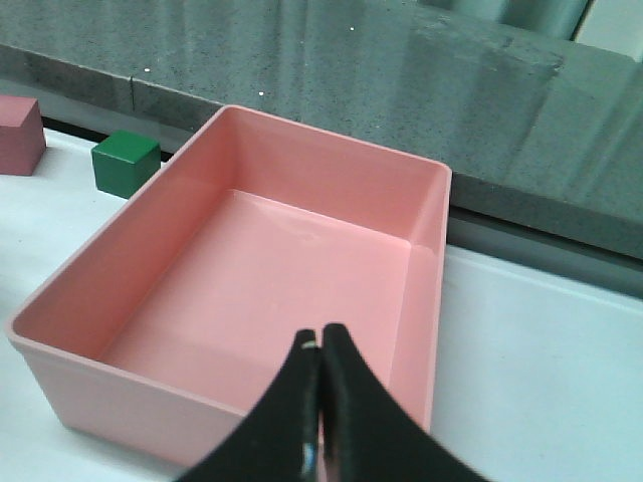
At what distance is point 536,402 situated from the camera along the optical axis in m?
0.420

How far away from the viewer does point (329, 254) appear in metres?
0.507

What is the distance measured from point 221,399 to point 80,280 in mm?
130

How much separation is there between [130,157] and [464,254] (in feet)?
1.213

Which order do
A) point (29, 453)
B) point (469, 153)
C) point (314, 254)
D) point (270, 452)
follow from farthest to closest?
point (469, 153), point (314, 254), point (29, 453), point (270, 452)

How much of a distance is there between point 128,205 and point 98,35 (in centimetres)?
33.8

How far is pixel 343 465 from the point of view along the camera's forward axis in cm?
6.6

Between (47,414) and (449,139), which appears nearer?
(47,414)

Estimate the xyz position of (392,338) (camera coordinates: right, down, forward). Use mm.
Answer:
(65, 97, 437)

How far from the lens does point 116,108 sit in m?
0.554

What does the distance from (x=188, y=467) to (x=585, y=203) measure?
17.09 inches

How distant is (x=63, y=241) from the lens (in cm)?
45.7

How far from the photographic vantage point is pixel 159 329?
1.311 feet

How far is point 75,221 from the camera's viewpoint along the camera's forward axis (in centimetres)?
47.8

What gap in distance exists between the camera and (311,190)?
0.538 meters

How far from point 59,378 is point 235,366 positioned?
0.134m

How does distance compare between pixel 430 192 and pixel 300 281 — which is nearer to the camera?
pixel 300 281

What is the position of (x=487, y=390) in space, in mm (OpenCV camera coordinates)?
(143, 136, 420)

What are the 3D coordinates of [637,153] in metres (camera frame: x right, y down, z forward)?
(0.395, -0.095, 0.618)

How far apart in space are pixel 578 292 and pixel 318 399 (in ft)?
1.745

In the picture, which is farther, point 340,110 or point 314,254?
point 340,110

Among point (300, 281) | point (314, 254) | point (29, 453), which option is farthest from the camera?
point (314, 254)

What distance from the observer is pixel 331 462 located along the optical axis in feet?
0.294
